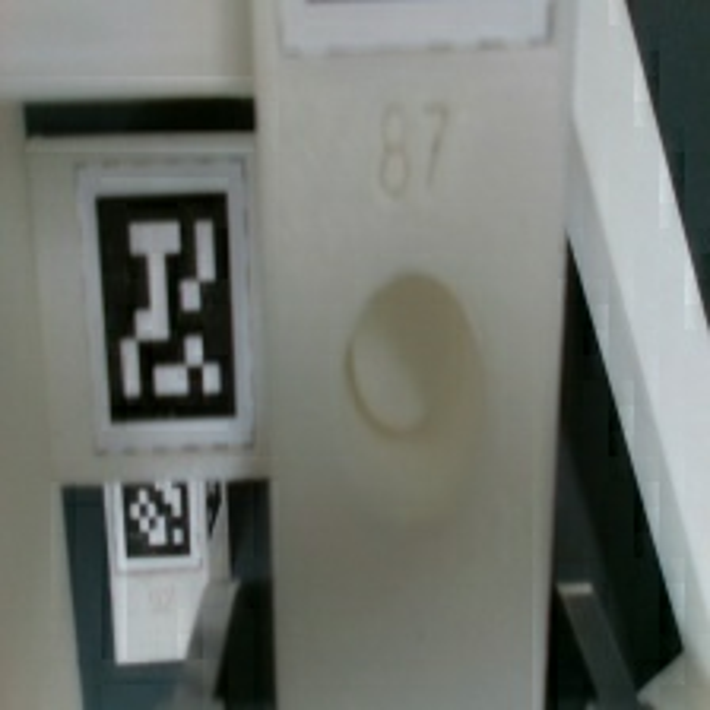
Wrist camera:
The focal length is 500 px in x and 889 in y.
Q: Guess how far the spot at (x=42, y=125) is from the lens. Round it.
A: Roughly 16 cm from the viewpoint.
Q: Could you estimate how far the spot at (x=236, y=499) is from the camera? Round it.
A: I'd say 19 cm.
Q: Say how much deeper the spot at (x=660, y=52) sits than the spot at (x=210, y=147). Round it.
A: About 9 cm further away.
